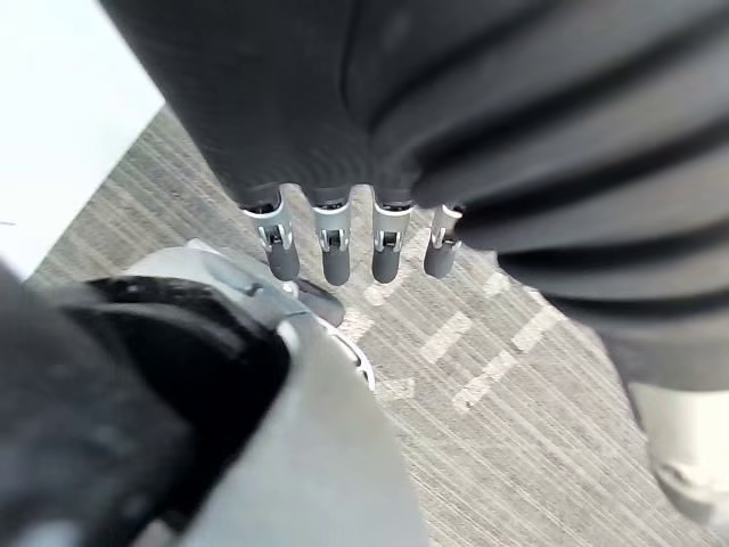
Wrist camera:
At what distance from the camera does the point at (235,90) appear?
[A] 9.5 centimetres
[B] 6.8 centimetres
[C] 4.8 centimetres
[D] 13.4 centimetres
B
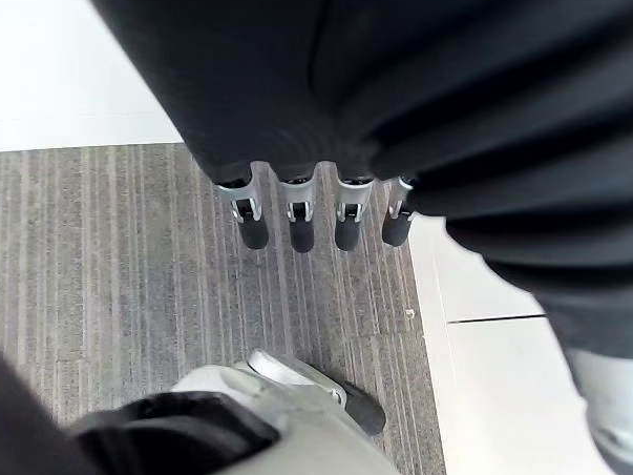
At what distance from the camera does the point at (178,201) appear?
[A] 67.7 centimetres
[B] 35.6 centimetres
A
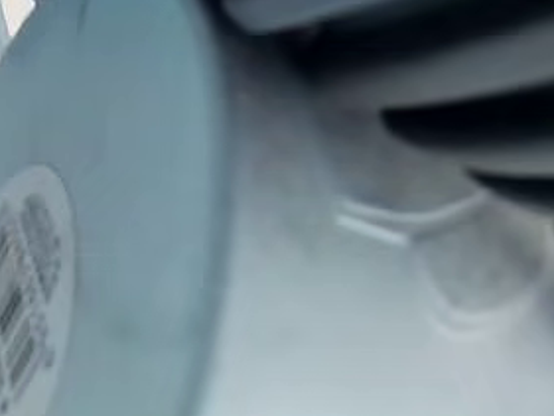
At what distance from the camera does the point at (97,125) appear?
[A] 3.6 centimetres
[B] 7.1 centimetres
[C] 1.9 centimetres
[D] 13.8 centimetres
B
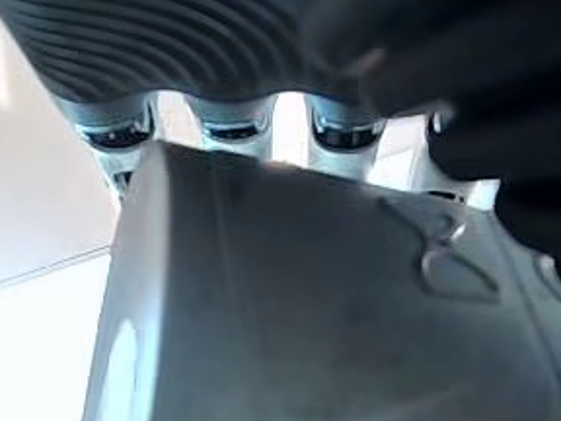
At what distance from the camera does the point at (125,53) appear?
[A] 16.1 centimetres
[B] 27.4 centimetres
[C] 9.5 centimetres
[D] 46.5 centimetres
C
